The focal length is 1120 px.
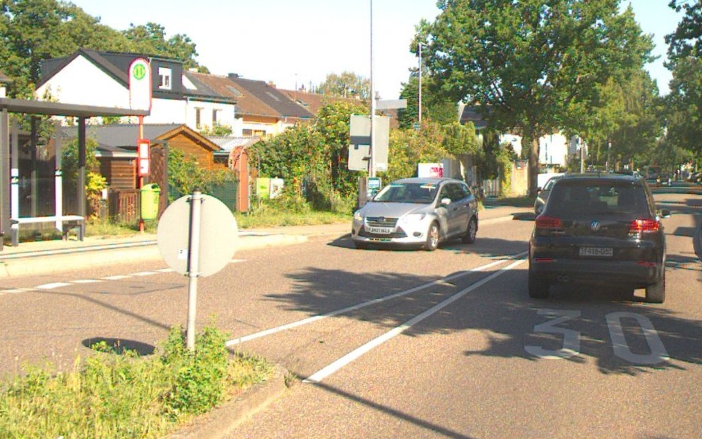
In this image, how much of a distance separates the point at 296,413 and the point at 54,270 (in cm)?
1079

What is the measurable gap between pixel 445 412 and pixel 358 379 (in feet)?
3.94

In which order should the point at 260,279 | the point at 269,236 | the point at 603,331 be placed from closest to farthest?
the point at 269,236, the point at 603,331, the point at 260,279

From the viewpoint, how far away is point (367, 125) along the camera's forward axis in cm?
3491

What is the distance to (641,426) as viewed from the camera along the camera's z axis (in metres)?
7.03

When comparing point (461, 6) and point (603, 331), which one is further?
point (461, 6)

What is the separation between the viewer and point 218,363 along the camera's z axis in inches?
276

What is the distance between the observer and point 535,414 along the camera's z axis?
23.9 ft

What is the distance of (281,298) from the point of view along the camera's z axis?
14.0m

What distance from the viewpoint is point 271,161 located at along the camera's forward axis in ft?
119

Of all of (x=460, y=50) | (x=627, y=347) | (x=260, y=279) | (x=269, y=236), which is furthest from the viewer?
(x=460, y=50)

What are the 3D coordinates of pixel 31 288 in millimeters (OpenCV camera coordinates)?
(-3971, 823, 14585)

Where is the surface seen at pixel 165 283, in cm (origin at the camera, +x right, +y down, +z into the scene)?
(-247, 82, 1547)

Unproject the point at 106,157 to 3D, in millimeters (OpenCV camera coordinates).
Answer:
(-5252, -1281, 24906)

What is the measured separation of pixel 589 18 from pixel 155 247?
139 feet

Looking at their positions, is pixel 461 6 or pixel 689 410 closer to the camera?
pixel 689 410

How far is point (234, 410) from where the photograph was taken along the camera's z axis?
6827 mm

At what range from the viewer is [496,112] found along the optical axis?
59.1 meters

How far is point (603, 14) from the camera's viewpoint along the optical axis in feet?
186

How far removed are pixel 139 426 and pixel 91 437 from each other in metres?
0.32

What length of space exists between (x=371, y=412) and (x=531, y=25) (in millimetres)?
50957

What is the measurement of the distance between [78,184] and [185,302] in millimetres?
9752
